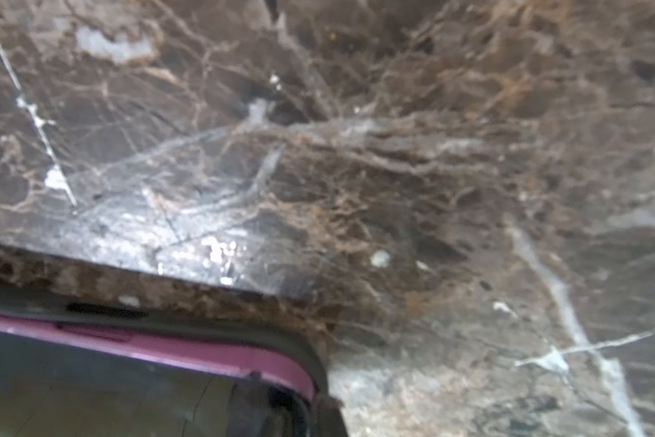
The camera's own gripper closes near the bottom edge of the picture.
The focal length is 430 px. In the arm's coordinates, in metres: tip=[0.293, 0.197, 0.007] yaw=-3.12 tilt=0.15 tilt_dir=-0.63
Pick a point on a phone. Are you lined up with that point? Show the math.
Phone: pixel (37, 406)
Spot straight below the gripper: (302, 371)
Gap right in the image ≈ -0.071 m
Gap up in the image ≈ -0.014 m
Image right, in the arm's axes = (cos(yaw), sin(yaw)) = (cos(-3.12), sin(-3.12)) = (-1.000, -0.022)
Image up, in the arm's axes = (-sin(yaw), cos(yaw)) = (0.022, -1.000)
Move = gap right · image right + gap up · image up = -0.071 · (-1.000, -0.022) + (-0.014) · (0.022, -1.000) = (0.071, 0.016) m
Target = tip + move = (0.293, 0.197) + (0.071, 0.016) = (0.364, 0.213) m
Length of the move = √(0.071² + 0.016²) = 0.073 m
Lined up (within 0.02 m)? 0.073 ≥ 0.02, so no
